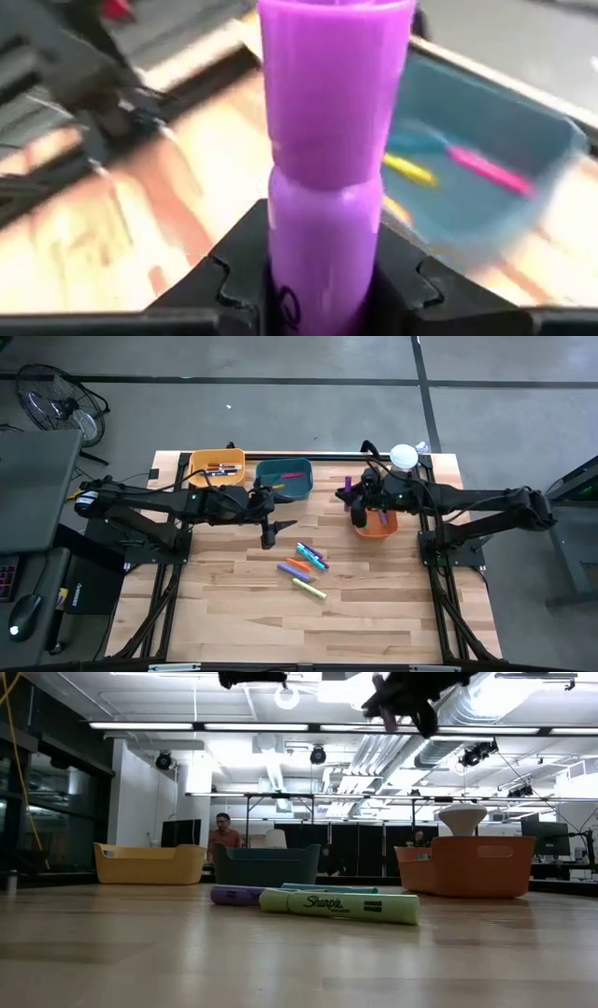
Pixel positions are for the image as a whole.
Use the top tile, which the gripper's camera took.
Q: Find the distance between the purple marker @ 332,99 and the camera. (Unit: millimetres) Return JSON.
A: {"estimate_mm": 58}
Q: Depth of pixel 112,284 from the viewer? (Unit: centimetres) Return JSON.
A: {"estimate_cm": 48.2}
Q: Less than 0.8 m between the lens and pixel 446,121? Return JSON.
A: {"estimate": true}
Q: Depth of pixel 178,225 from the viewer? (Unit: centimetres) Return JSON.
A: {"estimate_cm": 51.4}
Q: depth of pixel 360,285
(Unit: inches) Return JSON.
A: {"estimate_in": 2.9}
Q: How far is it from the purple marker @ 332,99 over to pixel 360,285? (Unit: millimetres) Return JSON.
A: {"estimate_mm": 32}
